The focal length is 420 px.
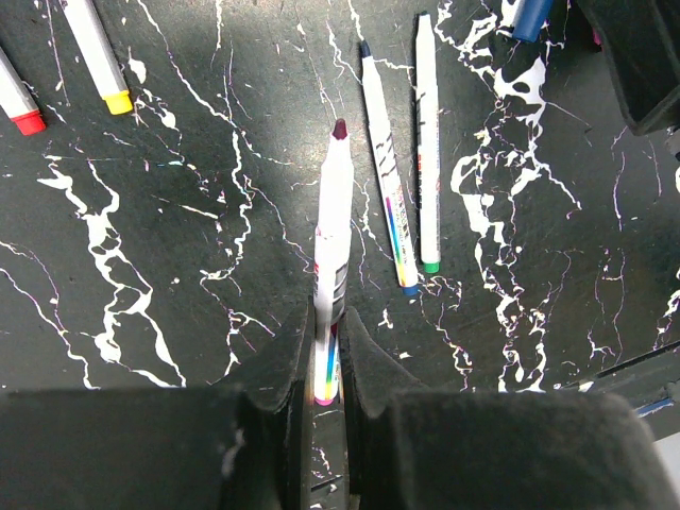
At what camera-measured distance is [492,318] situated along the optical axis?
0.905 feet

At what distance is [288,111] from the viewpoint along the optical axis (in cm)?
18.9

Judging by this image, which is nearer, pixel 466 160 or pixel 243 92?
pixel 243 92

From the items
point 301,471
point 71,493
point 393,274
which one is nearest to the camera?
point 71,493

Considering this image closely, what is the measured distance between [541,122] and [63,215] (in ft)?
0.790

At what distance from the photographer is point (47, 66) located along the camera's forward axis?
0.164 meters

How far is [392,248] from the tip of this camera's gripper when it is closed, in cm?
9.6

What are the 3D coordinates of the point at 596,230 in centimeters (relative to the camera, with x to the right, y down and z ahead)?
(16.5, -1.7, 25.8)

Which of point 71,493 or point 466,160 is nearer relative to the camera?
point 71,493

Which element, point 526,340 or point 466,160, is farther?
point 526,340

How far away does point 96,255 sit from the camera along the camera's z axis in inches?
8.00

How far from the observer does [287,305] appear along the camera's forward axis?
239mm

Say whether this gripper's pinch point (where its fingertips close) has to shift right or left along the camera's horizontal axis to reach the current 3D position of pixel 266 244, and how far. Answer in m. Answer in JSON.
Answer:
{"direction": "left", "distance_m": 0.033}

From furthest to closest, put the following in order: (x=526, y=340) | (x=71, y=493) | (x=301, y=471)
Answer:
(x=526, y=340), (x=301, y=471), (x=71, y=493)

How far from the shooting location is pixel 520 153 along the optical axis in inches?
8.76

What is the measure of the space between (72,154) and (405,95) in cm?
15.2

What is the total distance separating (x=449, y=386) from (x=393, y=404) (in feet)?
0.946

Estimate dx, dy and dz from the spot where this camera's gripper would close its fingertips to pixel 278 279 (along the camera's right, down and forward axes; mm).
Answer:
(-28, -7, 81)

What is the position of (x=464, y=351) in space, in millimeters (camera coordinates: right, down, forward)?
(91, 64, 285)

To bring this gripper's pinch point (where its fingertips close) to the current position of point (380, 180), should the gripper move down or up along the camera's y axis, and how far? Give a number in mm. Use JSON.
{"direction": "up", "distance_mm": 57}

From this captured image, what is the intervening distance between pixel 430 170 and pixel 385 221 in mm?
36

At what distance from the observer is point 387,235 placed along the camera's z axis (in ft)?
0.756

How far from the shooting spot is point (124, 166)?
7.34 inches

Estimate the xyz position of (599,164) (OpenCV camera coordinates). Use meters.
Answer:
(0.153, -0.053, 0.236)

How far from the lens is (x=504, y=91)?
20.5cm

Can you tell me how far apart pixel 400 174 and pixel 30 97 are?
164 millimetres

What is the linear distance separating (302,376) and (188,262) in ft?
0.492
